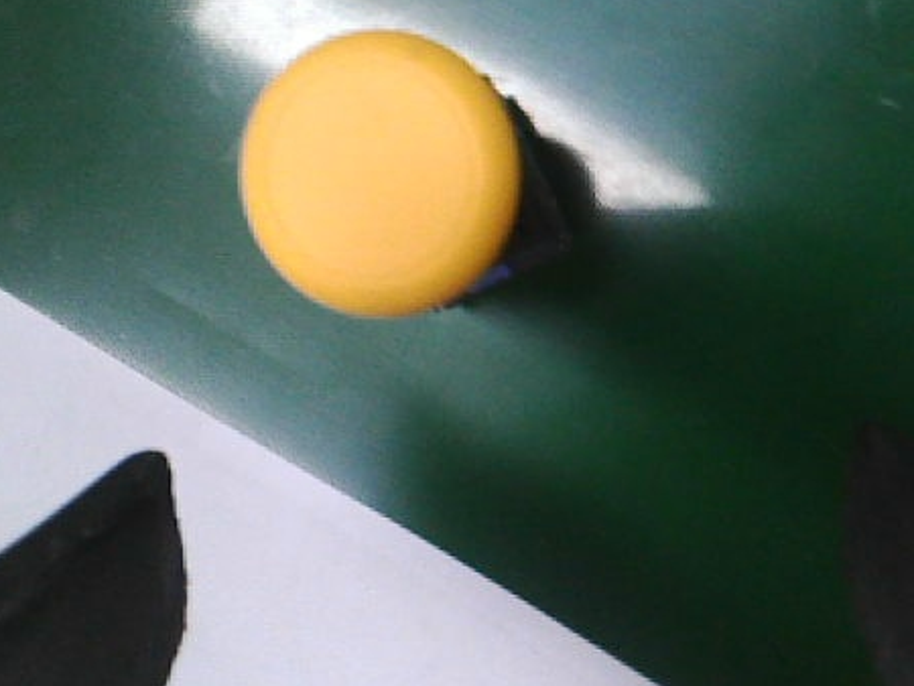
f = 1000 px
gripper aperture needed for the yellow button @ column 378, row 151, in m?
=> 0.034
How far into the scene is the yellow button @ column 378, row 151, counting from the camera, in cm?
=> 11.5
